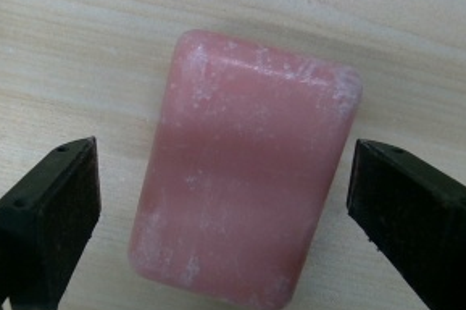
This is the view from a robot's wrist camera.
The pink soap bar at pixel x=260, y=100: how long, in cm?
7.4 cm
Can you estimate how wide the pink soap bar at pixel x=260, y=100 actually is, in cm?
5.1 cm
